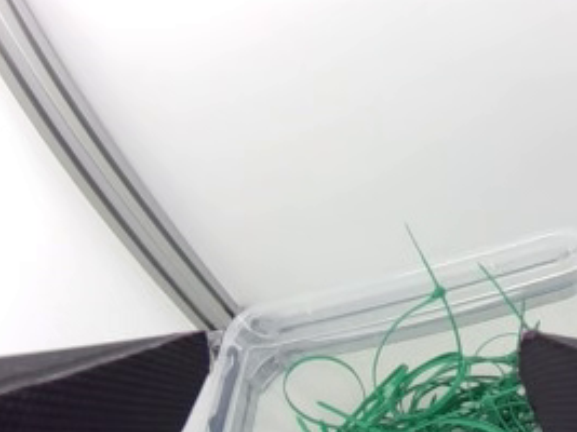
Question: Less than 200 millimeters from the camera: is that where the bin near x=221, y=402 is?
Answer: No.

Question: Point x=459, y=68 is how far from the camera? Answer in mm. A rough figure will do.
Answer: ~368 millimeters.

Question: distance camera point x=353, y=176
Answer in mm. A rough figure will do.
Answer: ~452 millimeters.

